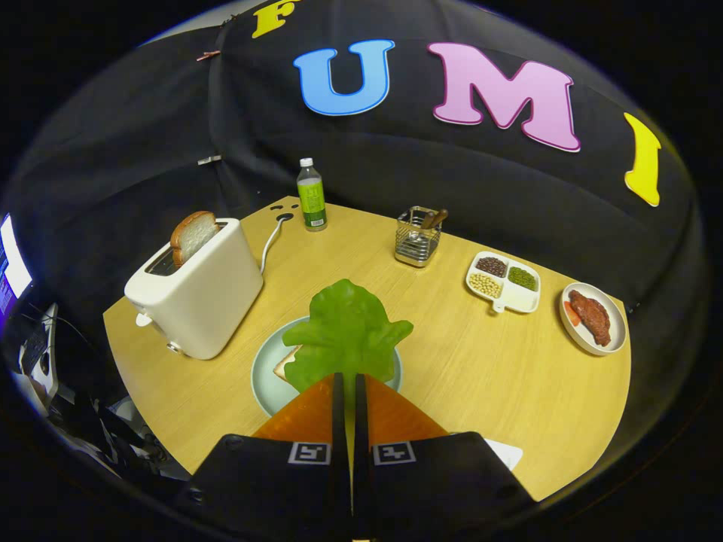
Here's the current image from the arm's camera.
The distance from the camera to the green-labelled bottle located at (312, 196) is 566 mm.
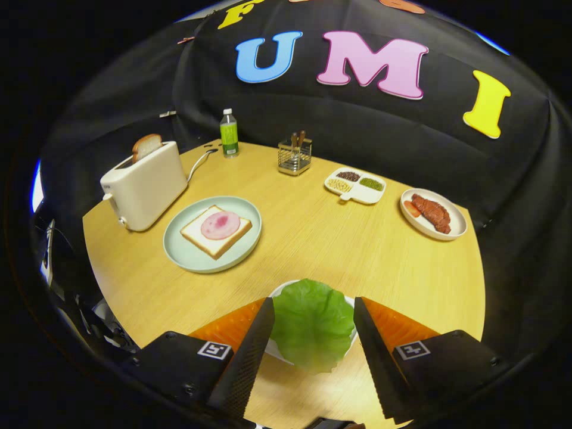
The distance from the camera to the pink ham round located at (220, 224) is 363 mm.
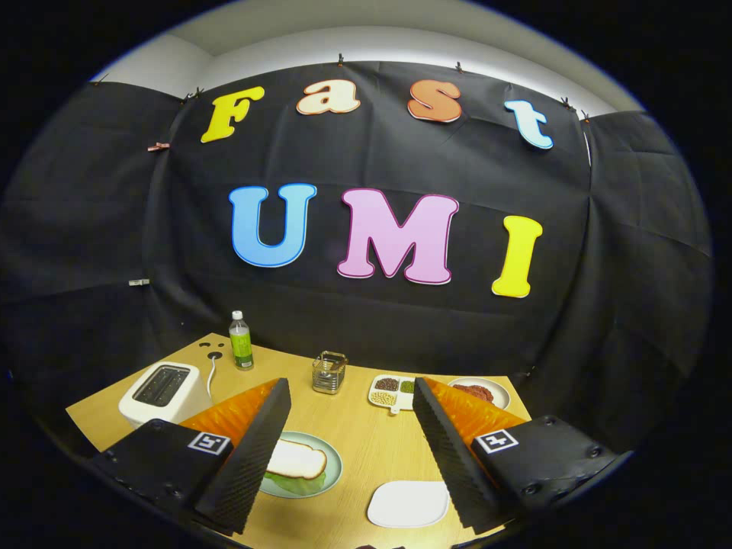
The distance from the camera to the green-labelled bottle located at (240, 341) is 638 mm.
